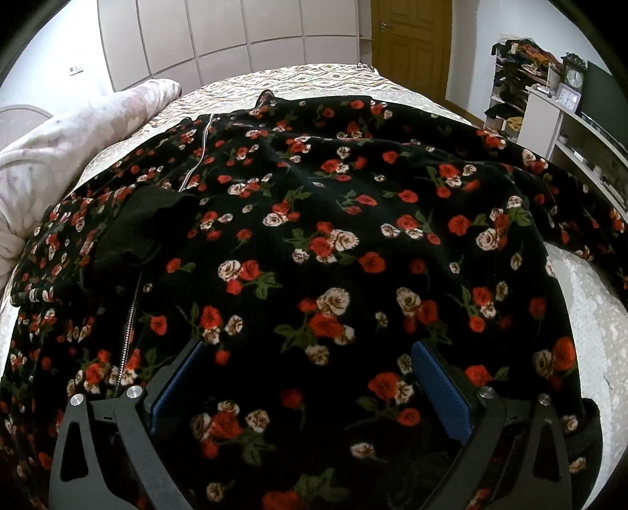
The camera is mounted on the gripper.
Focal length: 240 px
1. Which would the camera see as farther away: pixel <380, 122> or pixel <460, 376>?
pixel <380, 122>
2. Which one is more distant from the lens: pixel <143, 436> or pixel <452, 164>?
pixel <452, 164>
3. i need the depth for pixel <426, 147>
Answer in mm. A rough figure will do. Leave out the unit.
165
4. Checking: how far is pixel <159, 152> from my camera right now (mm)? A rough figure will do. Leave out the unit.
244
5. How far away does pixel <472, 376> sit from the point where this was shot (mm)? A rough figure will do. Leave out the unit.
88
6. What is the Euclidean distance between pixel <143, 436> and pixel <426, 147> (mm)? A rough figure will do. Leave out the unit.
239
